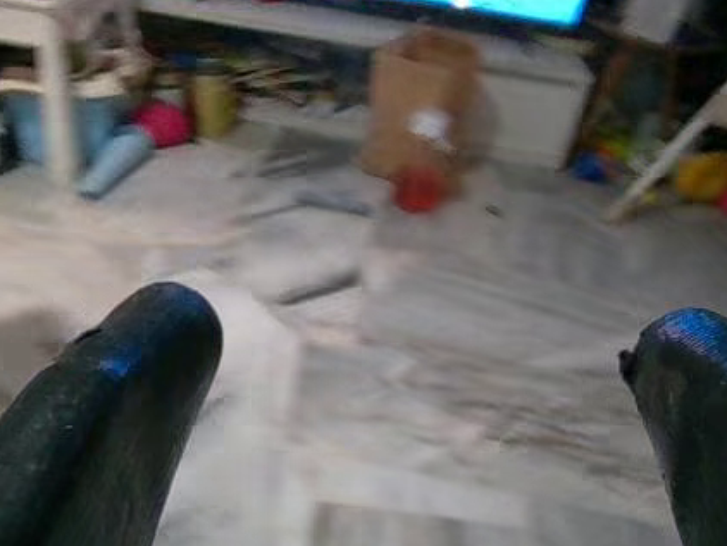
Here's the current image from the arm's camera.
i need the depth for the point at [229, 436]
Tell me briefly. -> Somewhere near 104.4 cm.
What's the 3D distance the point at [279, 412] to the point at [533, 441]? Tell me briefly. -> Around 41.0 cm.
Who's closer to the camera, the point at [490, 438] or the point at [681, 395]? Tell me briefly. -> The point at [681, 395] is closer.
